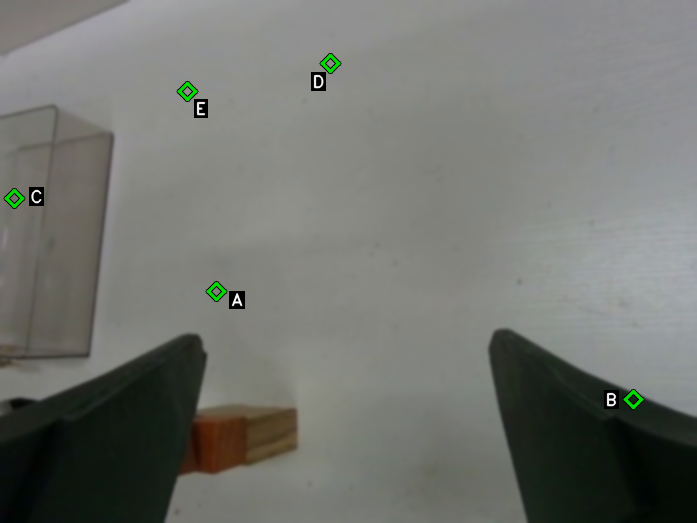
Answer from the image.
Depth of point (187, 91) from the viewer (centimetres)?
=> 46.5cm
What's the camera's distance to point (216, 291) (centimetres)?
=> 41.6cm
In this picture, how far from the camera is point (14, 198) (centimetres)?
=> 56.0cm
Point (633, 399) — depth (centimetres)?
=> 8.9cm
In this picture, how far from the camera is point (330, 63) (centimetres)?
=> 39.9cm
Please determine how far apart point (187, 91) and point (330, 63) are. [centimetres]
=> 14.9cm
